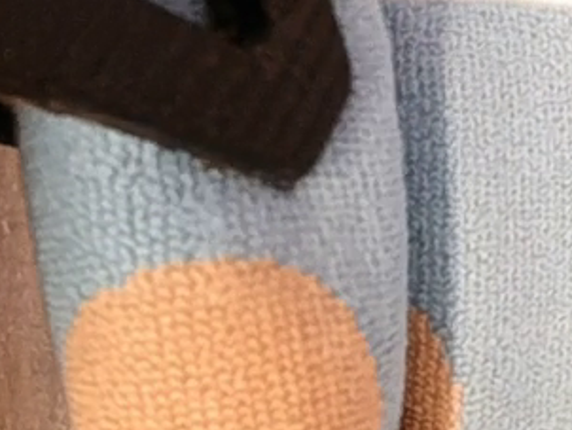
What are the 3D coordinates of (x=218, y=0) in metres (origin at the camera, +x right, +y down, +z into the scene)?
(-0.007, -0.022, 0.063)

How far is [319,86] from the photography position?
68 mm

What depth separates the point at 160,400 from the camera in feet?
0.200

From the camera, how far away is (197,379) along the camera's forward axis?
61 mm

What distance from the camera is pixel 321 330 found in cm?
6.6

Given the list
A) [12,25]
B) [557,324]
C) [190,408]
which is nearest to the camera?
[12,25]

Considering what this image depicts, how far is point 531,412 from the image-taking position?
0.303ft

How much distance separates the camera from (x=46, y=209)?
0.065 m

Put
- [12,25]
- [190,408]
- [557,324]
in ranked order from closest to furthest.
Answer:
[12,25] < [190,408] < [557,324]

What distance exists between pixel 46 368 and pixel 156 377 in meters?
0.069

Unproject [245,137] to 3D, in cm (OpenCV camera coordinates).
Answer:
(-0.4, -0.7, 6.1)

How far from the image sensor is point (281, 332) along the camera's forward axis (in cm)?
6.4

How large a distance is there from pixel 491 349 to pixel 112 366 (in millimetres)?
58

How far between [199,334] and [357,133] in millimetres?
29

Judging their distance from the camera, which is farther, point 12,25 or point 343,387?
point 343,387

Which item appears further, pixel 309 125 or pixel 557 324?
pixel 557 324

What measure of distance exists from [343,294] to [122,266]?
24mm

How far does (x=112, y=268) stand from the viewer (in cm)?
6.2

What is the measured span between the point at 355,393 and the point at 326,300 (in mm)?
11

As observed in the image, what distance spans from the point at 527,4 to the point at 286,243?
0.060 m

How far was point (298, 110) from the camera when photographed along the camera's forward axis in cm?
6.6

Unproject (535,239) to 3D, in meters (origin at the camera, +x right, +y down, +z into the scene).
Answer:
(0.038, 0.004, 0.093)

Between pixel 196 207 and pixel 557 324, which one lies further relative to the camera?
pixel 557 324
